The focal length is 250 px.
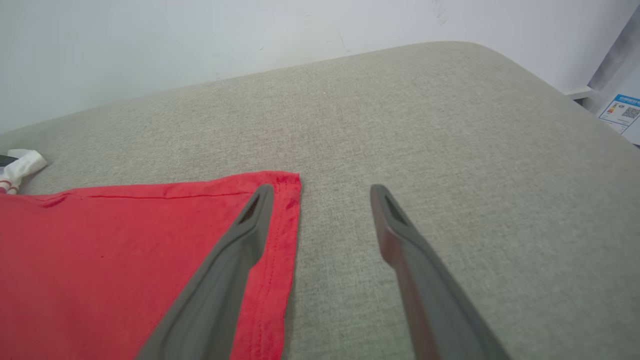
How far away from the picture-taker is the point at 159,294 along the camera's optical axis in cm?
14.6

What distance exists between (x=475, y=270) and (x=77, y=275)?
0.848 feet

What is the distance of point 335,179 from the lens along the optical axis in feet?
0.62

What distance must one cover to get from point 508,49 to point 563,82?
9.67 inches

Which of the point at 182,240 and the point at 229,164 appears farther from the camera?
the point at 229,164

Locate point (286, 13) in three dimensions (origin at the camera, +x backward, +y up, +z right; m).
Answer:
(-0.460, 0.312, -0.061)

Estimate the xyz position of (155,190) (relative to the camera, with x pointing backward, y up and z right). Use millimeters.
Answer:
(-200, -11, -135)

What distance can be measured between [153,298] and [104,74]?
22.34 inches

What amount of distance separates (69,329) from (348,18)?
571mm

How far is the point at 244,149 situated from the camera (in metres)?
0.23

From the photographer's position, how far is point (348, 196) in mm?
179

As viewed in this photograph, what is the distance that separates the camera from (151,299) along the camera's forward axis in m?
0.14

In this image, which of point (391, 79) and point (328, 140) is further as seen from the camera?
point (391, 79)

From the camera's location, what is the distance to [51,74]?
47.2 centimetres

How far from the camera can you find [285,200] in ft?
0.58

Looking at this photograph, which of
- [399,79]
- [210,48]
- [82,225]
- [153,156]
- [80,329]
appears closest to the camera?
[80,329]

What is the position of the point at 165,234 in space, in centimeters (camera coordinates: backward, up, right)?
(-17.2, -4.1, -11.0)

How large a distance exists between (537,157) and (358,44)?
432mm

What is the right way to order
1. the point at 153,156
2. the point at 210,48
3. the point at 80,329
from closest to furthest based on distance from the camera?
the point at 80,329 → the point at 153,156 → the point at 210,48

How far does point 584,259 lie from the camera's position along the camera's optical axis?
0.446 feet

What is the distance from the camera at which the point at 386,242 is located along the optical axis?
0.274ft

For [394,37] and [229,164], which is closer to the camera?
[229,164]

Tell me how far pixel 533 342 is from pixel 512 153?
13.5 cm
